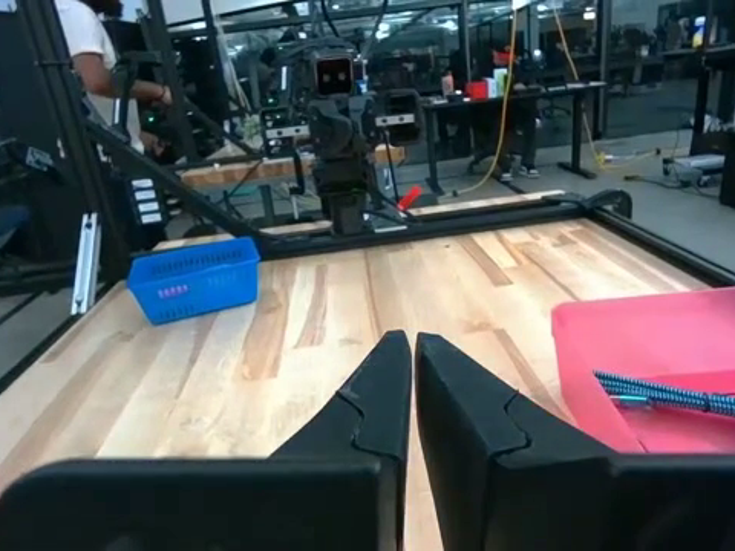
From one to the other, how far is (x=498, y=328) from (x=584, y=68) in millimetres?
4750

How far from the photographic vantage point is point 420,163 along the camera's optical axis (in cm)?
491.7

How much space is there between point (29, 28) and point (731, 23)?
4.61 meters

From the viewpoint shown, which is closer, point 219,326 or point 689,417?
point 689,417

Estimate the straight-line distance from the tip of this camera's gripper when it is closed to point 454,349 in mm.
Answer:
16

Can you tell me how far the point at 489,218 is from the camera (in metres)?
0.79

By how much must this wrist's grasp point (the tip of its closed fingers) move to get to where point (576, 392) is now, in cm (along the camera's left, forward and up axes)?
(-13.1, 22.9, -6.2)

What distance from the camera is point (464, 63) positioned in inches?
165.20

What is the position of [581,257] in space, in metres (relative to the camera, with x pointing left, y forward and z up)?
(-0.270, 0.624, 0.022)

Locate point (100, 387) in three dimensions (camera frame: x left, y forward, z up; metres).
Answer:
(0.253, 0.472, -0.107)

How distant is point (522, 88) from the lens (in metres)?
4.34

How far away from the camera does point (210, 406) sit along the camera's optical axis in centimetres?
42.4

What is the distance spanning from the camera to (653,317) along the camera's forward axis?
374 mm

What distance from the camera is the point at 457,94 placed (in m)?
4.18

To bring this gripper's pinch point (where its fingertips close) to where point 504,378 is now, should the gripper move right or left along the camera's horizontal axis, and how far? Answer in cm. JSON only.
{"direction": "right", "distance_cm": 10.1}

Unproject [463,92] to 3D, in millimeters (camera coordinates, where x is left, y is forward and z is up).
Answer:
(-817, 4209, 1560)

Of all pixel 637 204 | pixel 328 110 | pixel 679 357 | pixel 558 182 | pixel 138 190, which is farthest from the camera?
pixel 558 182

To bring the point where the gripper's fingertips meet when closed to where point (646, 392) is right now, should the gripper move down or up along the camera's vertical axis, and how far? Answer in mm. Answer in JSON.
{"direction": "down", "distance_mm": 65}

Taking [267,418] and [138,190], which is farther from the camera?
[138,190]

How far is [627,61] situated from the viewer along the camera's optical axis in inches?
174.99

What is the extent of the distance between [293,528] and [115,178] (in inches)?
31.63

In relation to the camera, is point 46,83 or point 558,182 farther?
point 558,182

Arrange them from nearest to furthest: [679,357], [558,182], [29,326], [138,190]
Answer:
[679,357] → [138,190] → [29,326] → [558,182]

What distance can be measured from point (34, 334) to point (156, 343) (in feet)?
8.82

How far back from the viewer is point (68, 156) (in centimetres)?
68.0

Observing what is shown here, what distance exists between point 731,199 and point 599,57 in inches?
73.41

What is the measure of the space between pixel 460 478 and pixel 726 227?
3.62m
